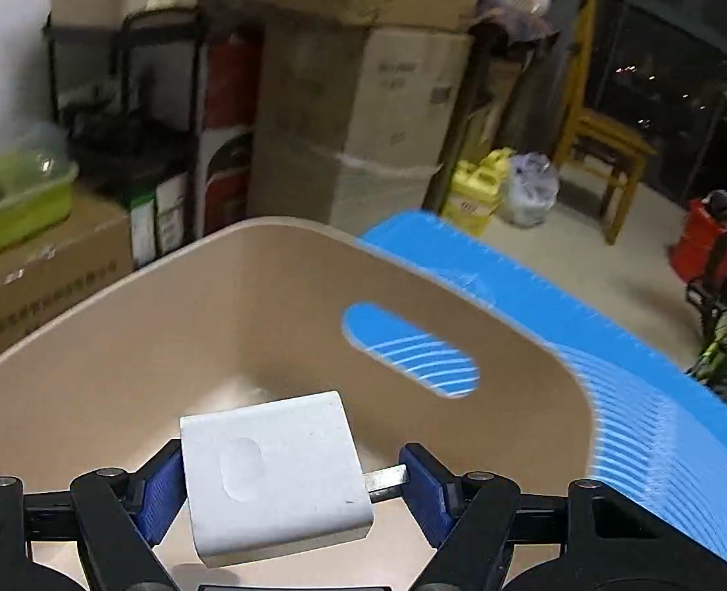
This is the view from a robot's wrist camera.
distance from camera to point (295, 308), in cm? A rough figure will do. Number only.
28
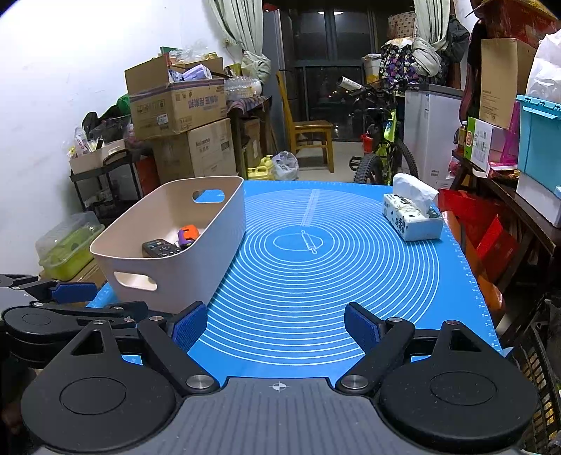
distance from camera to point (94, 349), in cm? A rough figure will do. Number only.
7
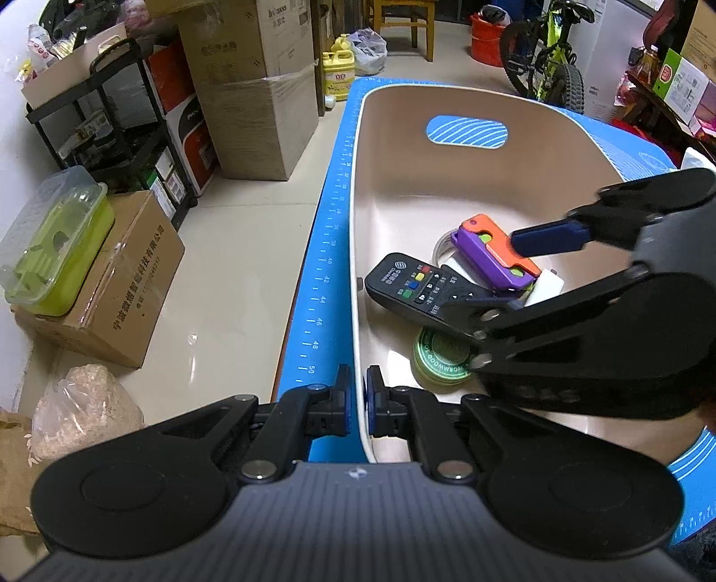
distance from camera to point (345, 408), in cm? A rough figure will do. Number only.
10
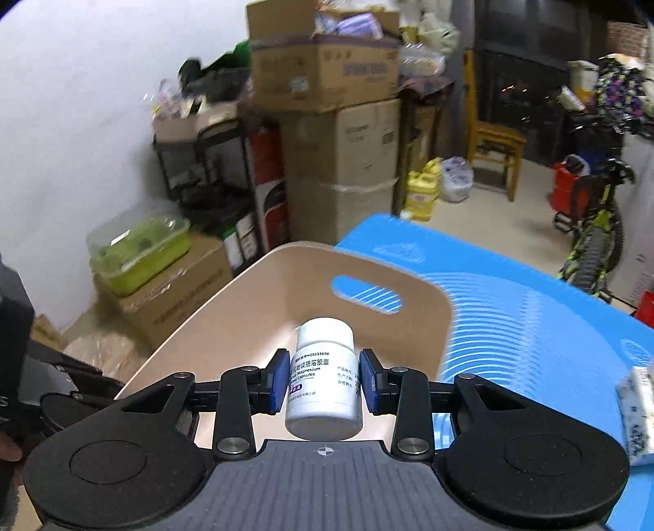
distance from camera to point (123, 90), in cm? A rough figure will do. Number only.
74
